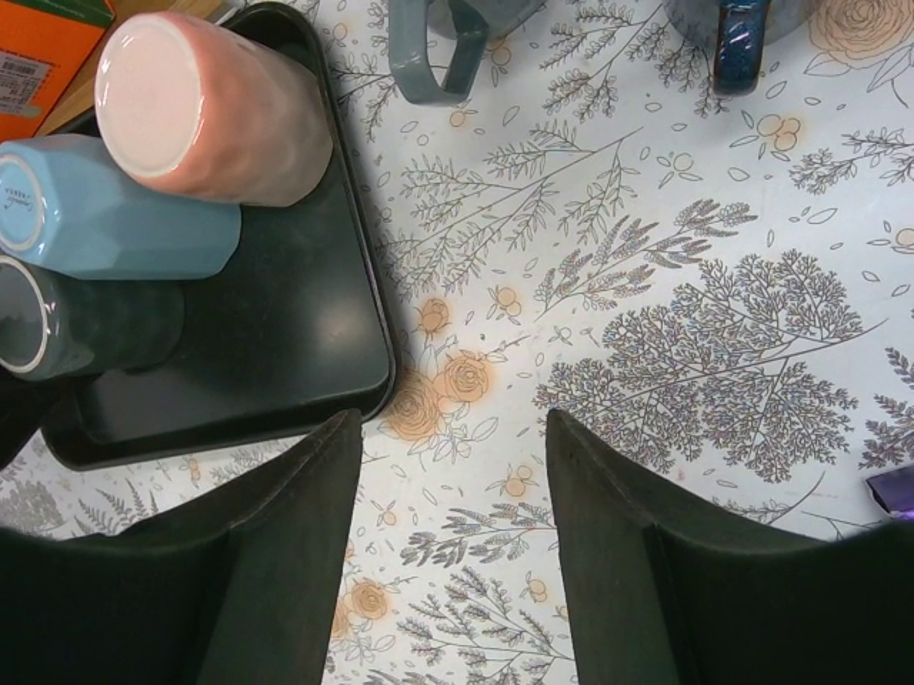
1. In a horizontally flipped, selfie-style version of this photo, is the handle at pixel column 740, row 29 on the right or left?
left
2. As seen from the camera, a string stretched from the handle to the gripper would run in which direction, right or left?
left
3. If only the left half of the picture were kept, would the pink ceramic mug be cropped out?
no
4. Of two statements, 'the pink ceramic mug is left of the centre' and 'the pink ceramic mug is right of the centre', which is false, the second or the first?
the second
